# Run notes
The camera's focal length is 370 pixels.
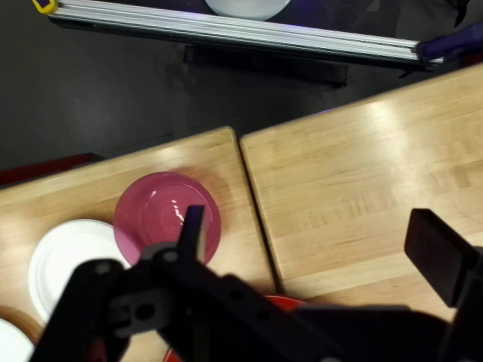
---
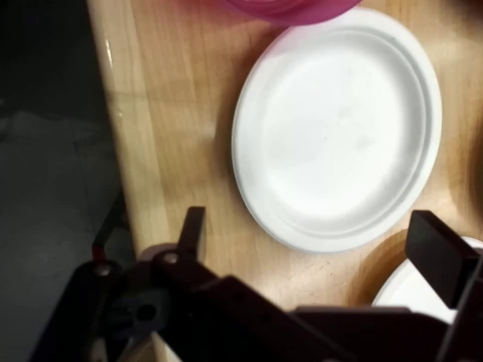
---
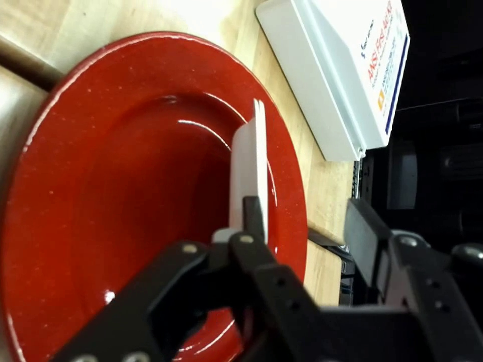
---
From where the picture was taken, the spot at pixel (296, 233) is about 0.334 metres away.
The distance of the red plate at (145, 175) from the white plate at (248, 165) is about 0.072 metres.
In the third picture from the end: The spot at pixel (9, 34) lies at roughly 1.473 metres from the camera.
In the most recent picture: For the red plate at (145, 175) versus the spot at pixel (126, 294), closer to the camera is the spot at pixel (126, 294).
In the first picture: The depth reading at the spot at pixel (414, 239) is 0.155 metres.
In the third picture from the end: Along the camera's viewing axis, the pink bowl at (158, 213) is 0.441 metres out.
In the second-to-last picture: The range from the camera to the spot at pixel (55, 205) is 1.111 metres.
